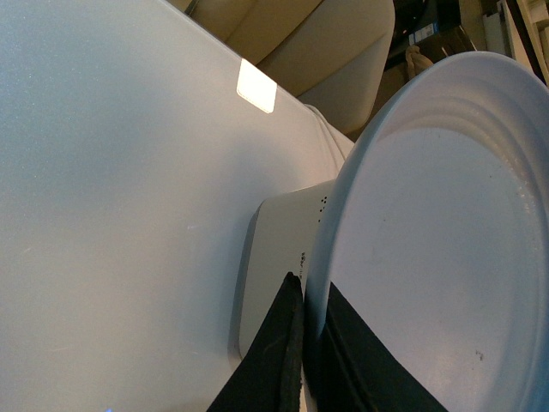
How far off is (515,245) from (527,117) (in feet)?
0.22

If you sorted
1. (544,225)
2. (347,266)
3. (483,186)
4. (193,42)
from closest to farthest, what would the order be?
(347,266) → (483,186) → (544,225) → (193,42)

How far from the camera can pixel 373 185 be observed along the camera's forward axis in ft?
0.41

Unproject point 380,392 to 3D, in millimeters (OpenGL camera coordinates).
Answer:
(19, -32, -61)

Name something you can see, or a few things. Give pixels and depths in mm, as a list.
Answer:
- plate [446, 249]: 148 mm

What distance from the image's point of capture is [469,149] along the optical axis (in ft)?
0.52

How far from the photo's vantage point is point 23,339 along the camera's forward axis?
1.004ft

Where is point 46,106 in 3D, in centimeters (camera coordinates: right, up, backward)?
(-24.1, 11.1, -35.9)

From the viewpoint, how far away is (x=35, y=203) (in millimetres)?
333

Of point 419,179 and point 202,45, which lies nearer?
point 419,179

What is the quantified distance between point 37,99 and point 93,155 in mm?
76

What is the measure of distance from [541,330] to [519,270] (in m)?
0.04

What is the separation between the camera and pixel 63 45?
0.38m

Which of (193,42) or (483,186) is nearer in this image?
(483,186)

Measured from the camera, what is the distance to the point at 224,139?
521 mm

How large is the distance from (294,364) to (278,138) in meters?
0.56

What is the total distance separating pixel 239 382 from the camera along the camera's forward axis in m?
0.06

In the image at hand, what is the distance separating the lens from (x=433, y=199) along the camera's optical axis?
0.14 meters
